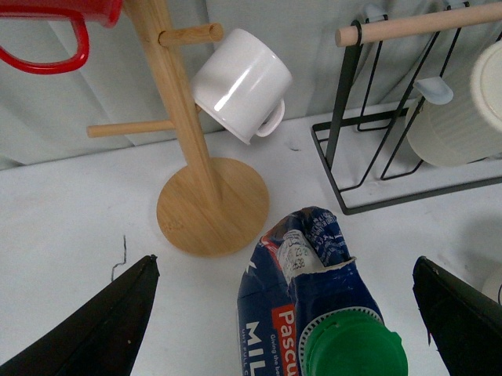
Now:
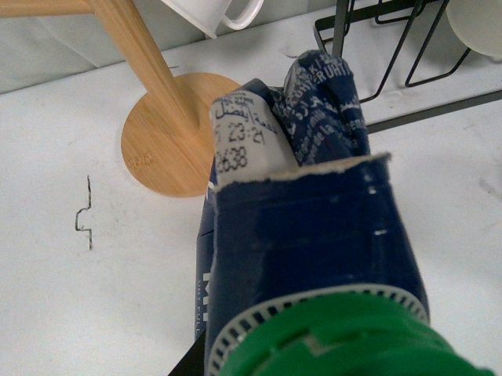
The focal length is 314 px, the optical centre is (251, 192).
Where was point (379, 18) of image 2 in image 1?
[360, 126]
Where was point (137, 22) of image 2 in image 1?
[200, 134]
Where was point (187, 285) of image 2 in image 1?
[208, 332]
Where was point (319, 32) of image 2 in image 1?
[315, 133]
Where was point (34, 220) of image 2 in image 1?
[74, 271]
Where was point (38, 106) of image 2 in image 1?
[83, 174]
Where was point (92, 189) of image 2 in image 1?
[127, 247]
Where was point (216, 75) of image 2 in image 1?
[235, 161]
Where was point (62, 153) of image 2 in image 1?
[102, 215]
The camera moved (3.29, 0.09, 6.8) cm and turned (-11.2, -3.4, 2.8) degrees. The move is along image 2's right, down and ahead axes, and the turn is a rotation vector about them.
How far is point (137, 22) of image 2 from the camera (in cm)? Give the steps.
In image 1: (200, 134)
Lens distortion: small
Without the rotation = (200, 134) rotated by (11.2, 3.4, -2.8) degrees = (212, 70)
Disparity in x = 212 - 137 = 75 px
Pixels from centre = 212 - 251 = -39 px
Depth = (focal length * move right - pixels from centre * move ahead) / disparity = (314 * 3.29 - (-39) * 6.8) / 75 = (1033.06 - (-265.2)) / 75 = 1298.26 / 75 = 17.3 cm
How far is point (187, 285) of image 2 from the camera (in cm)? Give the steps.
In image 1: (208, 332)
Lens distortion: small
Without the rotation = (208, 332) rotated by (11.2, 3.4, -2.8) degrees = (234, 264)
Disparity in x = 234 - 187 = 47 px
Pixels from centre = 234 - 251 = -17 px
Depth = (focal length * move right - pixels from centre * move ahead) / disparity = (314 * 3.29 - (-17) * 6.8) / 47 = (1033.06 - (-115.6)) / 47 = 1148.66 / 47 = 24.4 cm
